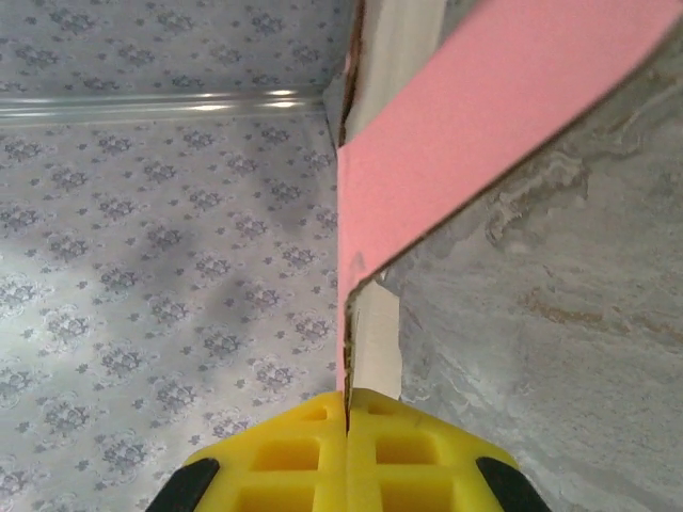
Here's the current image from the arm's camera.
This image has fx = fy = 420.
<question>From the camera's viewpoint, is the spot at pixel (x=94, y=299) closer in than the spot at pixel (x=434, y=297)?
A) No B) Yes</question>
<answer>A</answer>
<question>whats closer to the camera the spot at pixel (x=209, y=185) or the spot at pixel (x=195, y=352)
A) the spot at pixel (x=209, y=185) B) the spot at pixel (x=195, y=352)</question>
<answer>B</answer>
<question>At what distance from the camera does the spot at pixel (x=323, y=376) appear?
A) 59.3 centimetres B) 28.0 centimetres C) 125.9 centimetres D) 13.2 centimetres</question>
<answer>A</answer>
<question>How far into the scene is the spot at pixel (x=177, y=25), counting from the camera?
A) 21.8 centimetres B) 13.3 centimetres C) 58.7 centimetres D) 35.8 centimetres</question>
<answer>C</answer>
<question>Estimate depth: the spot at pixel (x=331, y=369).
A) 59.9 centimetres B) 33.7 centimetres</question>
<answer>A</answer>
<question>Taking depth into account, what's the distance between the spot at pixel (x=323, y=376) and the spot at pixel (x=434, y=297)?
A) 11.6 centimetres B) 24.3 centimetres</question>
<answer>B</answer>
